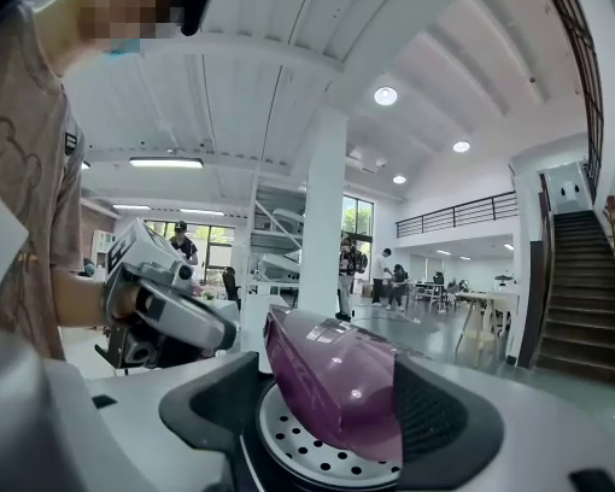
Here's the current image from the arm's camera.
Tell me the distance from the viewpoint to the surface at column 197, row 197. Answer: 175.3 inches
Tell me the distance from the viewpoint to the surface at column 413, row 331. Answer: 100.5 inches
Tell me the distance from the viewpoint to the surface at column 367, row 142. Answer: 240.4 inches
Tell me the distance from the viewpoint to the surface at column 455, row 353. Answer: 60.2 inches
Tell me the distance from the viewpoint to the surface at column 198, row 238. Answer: 240.6 inches
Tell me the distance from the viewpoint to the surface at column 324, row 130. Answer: 59.5 inches
